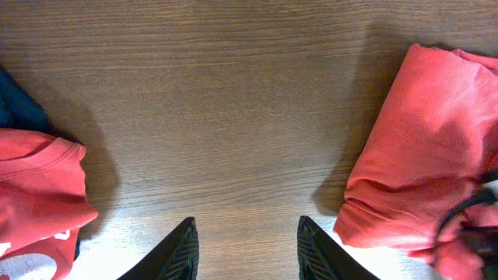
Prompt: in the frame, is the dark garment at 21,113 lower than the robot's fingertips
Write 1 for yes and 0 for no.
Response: 0.

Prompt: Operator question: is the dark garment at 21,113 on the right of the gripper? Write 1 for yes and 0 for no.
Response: 0

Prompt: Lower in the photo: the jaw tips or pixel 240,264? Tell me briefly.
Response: Pixel 240,264 is lower in the photo.

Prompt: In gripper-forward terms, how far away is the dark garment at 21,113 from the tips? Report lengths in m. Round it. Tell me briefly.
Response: The axial distance from the jaws to the dark garment at 21,113 is 0.17m.

